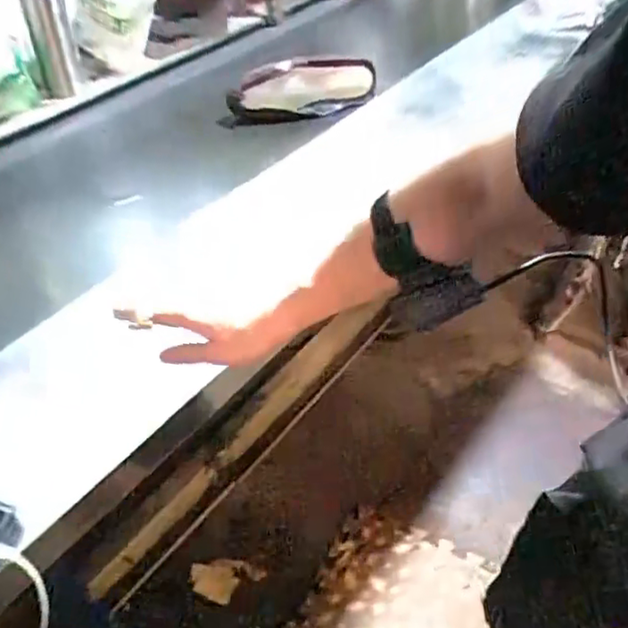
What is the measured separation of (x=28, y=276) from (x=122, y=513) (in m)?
0.467

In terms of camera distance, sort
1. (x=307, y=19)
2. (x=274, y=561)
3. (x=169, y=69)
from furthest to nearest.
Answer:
(x=274, y=561), (x=307, y=19), (x=169, y=69)

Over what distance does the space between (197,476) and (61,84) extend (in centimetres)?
78.9

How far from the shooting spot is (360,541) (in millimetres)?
1320

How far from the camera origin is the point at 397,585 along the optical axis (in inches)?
49.90

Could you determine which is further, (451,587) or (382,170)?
(451,587)

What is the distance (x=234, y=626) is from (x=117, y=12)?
1134mm

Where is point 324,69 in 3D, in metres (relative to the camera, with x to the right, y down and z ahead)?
(0.016, -0.385, 0.993)

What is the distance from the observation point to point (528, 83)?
42.45 inches

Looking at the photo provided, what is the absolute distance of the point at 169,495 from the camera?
120.9cm

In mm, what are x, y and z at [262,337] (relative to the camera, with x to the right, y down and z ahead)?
(-51, 23, 626)

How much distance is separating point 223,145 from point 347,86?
230 millimetres

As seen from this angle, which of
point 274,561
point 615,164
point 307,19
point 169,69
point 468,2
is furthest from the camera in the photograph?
point 468,2

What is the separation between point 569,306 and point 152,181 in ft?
3.543

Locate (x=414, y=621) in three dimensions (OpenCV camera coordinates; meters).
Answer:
(0.195, 0.596, 1.225)

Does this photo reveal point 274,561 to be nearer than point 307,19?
No

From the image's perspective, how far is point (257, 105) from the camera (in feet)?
3.382

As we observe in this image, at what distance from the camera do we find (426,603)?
4.079ft

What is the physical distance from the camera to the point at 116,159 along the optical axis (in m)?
1.023

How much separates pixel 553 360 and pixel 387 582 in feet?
2.357

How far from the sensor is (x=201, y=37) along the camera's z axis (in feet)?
3.848

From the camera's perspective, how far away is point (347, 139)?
1059mm

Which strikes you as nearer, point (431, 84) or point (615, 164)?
point (615, 164)
